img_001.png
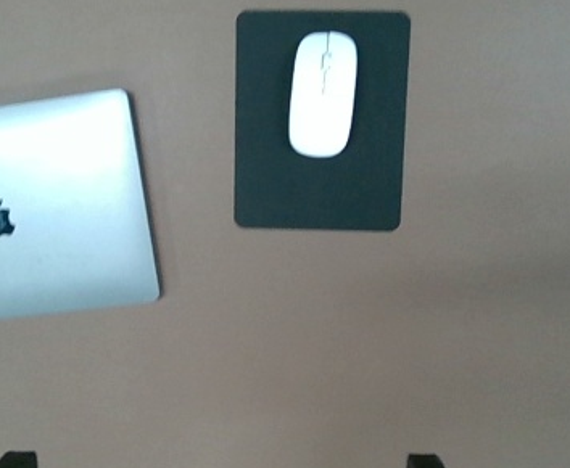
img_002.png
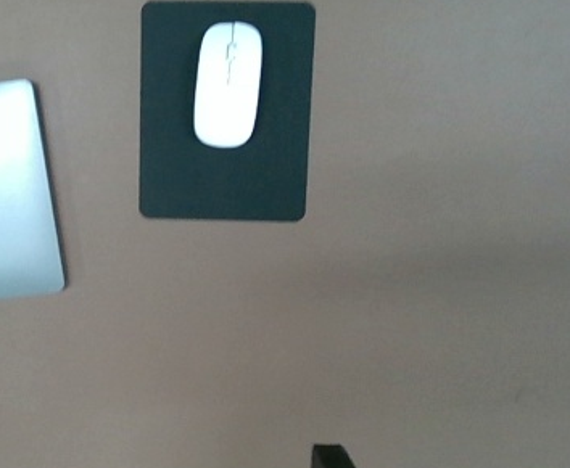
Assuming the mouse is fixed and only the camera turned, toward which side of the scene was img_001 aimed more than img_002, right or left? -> Left.
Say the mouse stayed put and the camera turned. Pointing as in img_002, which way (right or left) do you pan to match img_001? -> Left.
